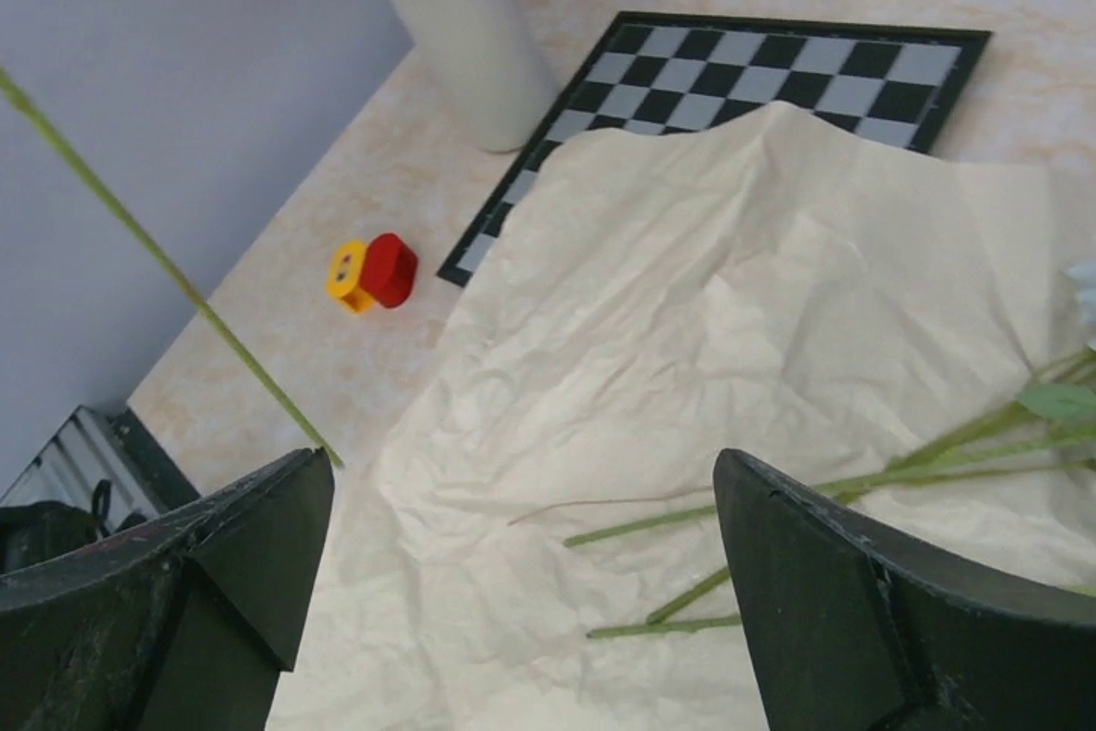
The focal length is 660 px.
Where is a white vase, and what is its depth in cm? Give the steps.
Pixel: (469, 34)
Edges: (438, 83), (529, 35)
Apparent size = sqrt((529 - 438)^2 + (83 - 35)^2) = 103 px
True size ≈ 8.9 cm
Distance = focal length * true size / apparent size = 660 * 8.9 / 103 = 57.0 cm
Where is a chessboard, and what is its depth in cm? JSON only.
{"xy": [679, 72], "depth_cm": 55.8}
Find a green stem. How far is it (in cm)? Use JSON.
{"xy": [693, 625], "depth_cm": 37.7}
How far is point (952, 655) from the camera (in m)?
0.064
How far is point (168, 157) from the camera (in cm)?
70.4
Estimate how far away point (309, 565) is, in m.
0.134
